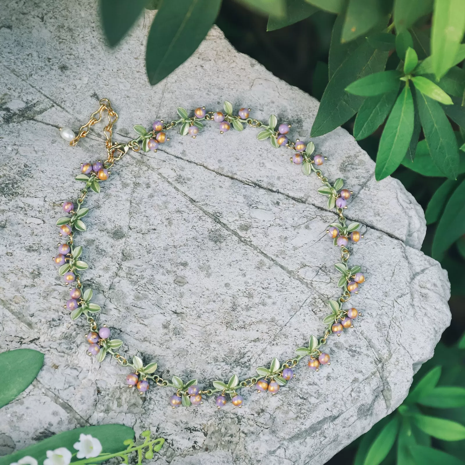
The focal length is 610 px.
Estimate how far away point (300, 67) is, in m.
0.372
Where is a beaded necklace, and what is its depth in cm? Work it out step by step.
Location: (153, 143)
Edges: (60, 131), (327, 364)
Size in the image = √((327 - 60)² + (364 - 131)²) = 354 px
True size ≈ 16.5 cm
Depth = focal length × true size / size in the image = 610 × 16.5 / 354 = 28.4 cm
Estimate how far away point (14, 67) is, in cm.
28.8
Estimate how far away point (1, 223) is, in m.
0.278
